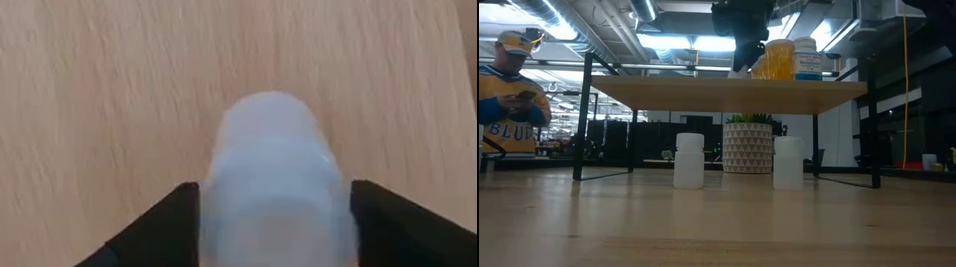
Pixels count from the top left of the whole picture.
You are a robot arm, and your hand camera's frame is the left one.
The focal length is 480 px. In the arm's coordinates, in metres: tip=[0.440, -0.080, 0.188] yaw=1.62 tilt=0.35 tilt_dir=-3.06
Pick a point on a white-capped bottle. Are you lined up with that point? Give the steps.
White-capped bottle: pixel (272, 209)
Going straight down, the gripper lands at: (279, 209)
Error right in the image ~ -0.003 m
Error up in the image ~ 0.002 m
Image right, in the arm's axes = (cos(yaw), sin(yaw)) = (cos(1.62), sin(1.62)) = (-0.049, 0.999)
Image up, in the arm's axes = (-sin(yaw), cos(yaw)) = (-0.999, -0.049)
Move = error right * image right + error up * image up = -0.003 * (-0.049, 0.999) + 0.002 * (-0.999, -0.049) = (-0.002, -0.003) m
Goal = tip + move = (0.440, -0.080) + (-0.002, -0.003) = (0.438, -0.083) m
Length of the move = sqrt((-0.002)**2 + (-0.003)**2) = 0.004 m
Lined up (within 0.02 m)? 0.004 < 0.02, so yes
